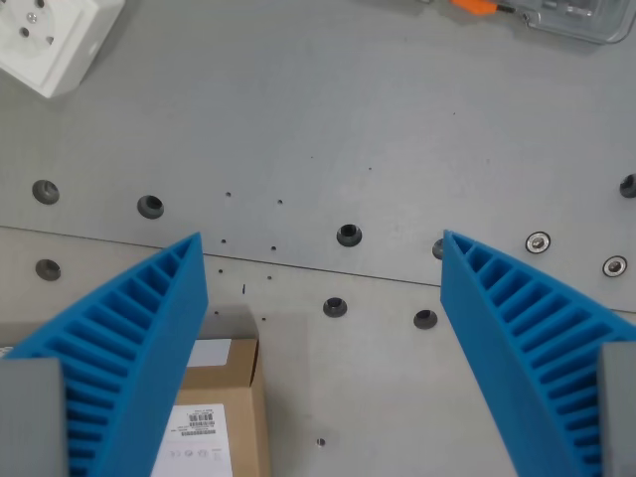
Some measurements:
Give the depth of the spot at pixel x=210, y=404 relative to the camera. about 41.2 centimeters
Is there a brown cardboard box in this image? yes
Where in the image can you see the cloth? not in this picture
Which is closer to where the photo was taken from, the white socket or the spot at pixel x=417, y=207? the white socket
What depth does the camera see the spot at pixel x=538, y=192 at? about 41.4 centimeters
